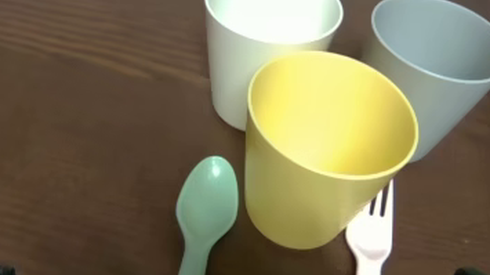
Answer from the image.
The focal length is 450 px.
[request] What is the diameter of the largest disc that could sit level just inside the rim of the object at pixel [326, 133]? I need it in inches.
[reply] 2.8
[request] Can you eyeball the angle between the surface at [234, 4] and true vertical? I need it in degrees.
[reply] 12
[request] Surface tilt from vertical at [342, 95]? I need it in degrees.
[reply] 7
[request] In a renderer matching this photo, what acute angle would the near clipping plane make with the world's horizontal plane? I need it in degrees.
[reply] 42
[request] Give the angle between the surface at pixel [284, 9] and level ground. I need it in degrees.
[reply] 81
